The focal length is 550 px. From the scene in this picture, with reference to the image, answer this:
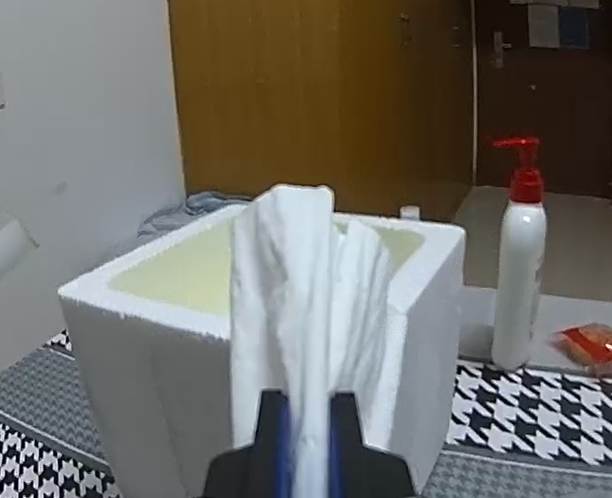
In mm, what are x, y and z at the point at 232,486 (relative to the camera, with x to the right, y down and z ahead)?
(-12, 40, 85)

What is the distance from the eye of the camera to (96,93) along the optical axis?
142.0 centimetres

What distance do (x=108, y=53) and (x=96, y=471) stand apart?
136.0 centimetres

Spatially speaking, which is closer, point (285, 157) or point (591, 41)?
point (285, 157)

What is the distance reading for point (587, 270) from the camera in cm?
243.4

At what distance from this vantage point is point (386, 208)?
199.0cm

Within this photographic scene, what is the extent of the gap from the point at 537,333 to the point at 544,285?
202.4 cm

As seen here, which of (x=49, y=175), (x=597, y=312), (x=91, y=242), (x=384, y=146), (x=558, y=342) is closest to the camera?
(x=558, y=342)

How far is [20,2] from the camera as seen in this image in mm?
1125

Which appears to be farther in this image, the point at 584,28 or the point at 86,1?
the point at 584,28

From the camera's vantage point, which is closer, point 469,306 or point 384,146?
point 469,306

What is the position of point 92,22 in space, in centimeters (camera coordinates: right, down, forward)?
(-59.6, -63.6, 135.3)

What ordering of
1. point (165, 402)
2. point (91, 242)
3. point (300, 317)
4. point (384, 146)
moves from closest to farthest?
point (300, 317) → point (165, 402) → point (91, 242) → point (384, 146)

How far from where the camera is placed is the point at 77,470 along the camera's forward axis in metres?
0.36

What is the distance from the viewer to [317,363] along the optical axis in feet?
0.41

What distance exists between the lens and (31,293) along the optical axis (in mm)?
1291

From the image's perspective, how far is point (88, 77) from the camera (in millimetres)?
1382

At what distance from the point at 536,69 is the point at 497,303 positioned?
11.846ft

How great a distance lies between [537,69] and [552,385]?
3635mm

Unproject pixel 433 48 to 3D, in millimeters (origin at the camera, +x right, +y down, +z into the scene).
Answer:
(625, -989, 2514)

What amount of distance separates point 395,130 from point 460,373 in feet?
5.46

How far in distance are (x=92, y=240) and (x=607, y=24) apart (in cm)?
350.9

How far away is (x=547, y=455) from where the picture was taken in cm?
35.0
